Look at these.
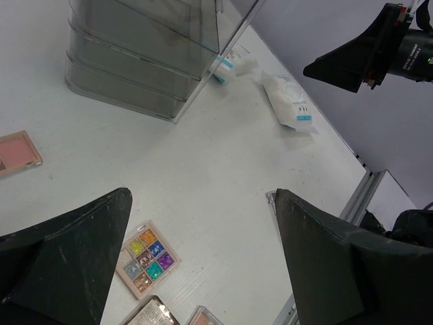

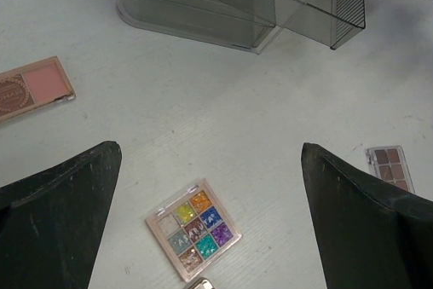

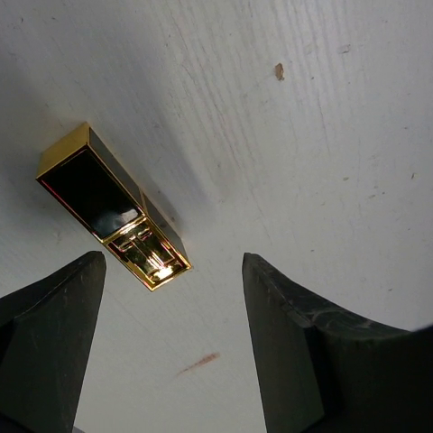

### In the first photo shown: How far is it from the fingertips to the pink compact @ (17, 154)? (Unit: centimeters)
About 28.5 cm

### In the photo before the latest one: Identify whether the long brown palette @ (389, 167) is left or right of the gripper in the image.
Right

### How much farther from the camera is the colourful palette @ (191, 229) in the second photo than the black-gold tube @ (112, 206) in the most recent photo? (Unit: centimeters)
19.1 cm

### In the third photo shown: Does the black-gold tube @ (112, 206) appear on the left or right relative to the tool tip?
Left

